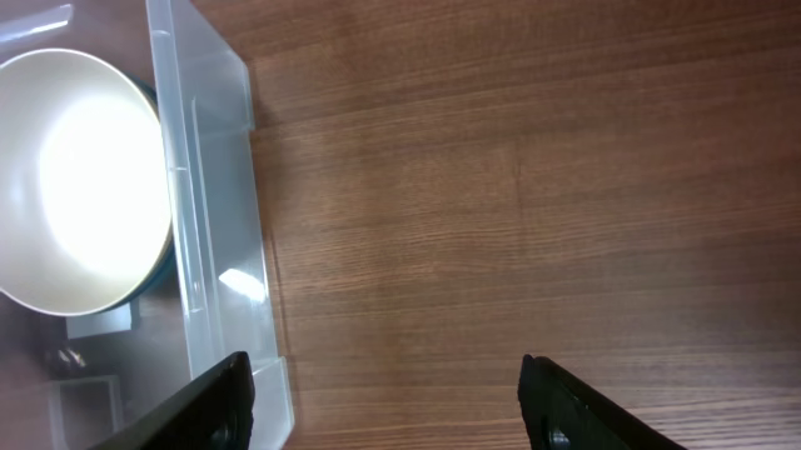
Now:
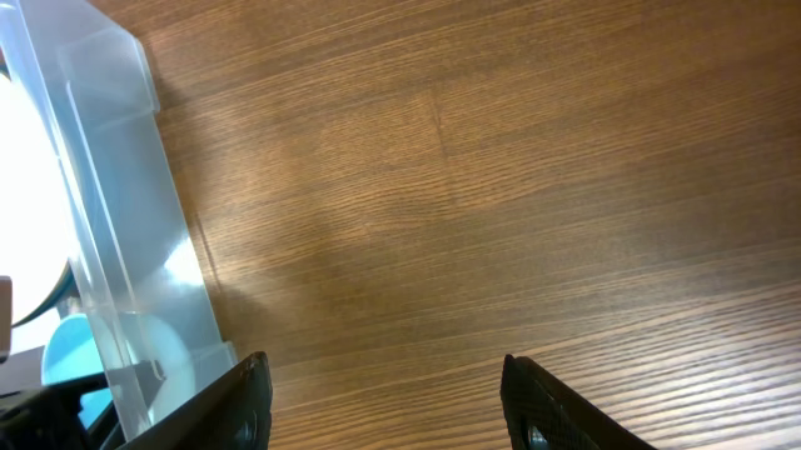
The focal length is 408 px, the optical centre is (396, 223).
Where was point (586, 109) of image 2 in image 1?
[668, 179]
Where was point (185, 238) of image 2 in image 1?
[259, 250]
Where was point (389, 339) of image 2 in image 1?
[441, 379]
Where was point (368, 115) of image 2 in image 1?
[450, 158]
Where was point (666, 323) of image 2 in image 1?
[733, 408]
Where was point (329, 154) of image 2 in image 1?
[407, 190]
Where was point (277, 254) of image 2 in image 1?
[342, 279]
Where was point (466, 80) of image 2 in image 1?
[550, 137]
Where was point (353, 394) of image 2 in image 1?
[397, 429]
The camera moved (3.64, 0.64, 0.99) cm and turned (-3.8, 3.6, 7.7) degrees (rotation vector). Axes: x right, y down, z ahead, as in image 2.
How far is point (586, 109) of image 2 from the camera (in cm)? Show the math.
Same point in image 1: (668, 179)
Lens distortion: small
Without the rotation = (668, 179) rotated by (3.8, -3.6, -7.7) degrees = (626, 120)
Disparity in x = 626 - 586 = 40 px
Pixels from centre = 626 - 396 = 230 px
Depth = (focal length * move right - pixels from centre * move ahead) / disparity = (408 * 3.64 - 230 * 0.99) / 40 = (1485.12 - 227.7) / 40 = 1257.42 / 40 = 31.4 cm
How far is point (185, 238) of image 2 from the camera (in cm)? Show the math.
Same point in image 1: (259, 250)
Lens distortion: small
Without the rotation = (259, 250) rotated by (3.8, -3.6, -7.7) degrees = (234, 243)
Disparity in x = 234 - 185 = 49 px
Pixels from centre = 234 - 396 = -162 px
Depth = (focal length * move right - pixels from centre * move ahead) / disparity = (408 * 3.64 - (-162) * 0.99) / 49 = (1485.12 - (-160.38)) / 49 = 1645.5 / 49 = 33.6 cm
